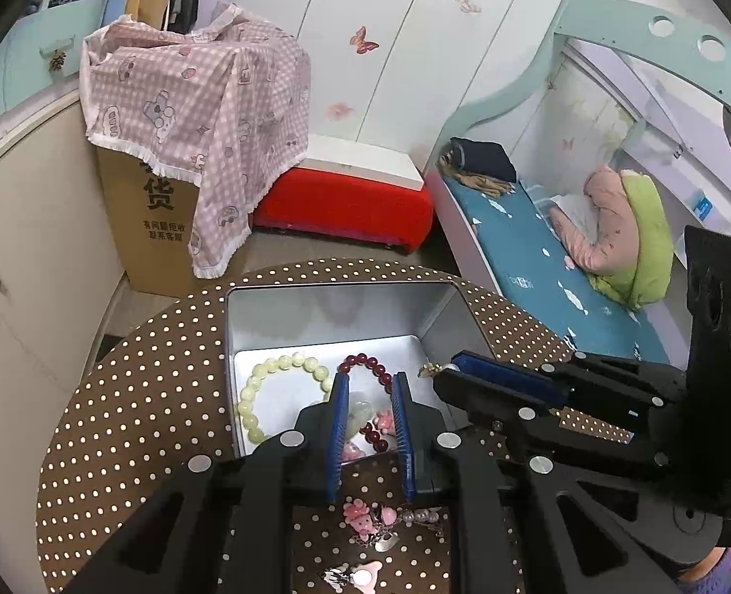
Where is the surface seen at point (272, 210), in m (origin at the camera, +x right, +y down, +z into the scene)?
(-0.385, -0.358, 1.186)

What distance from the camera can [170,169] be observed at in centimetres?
53.2

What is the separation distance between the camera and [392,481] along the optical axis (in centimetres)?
16.5

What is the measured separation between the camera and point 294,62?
787 millimetres

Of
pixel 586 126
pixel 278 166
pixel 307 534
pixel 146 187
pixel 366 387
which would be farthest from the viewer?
pixel 586 126

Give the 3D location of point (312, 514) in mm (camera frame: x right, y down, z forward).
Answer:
(-31, 124, 139)

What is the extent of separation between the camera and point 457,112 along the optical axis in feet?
3.978

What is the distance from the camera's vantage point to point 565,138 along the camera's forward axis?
4.181 feet

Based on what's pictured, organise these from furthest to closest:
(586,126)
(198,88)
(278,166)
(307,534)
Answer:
(586,126) > (278,166) > (198,88) > (307,534)

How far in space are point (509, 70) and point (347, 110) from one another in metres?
0.818

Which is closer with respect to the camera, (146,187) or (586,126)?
(146,187)

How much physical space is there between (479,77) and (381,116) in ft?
1.695

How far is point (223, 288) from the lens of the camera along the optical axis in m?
0.223

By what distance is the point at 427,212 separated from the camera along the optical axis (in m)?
1.270

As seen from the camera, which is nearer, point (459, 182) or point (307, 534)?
point (307, 534)

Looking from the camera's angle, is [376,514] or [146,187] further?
[146,187]

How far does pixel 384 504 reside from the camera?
0.153 metres

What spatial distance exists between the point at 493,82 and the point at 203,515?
1627 millimetres

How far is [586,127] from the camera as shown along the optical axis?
46.92 inches

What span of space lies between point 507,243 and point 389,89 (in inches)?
33.79

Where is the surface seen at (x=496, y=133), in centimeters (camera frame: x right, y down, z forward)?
(66.2, -84.6, 129.1)

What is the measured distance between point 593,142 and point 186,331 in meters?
2.070

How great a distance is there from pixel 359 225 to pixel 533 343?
1.097 metres
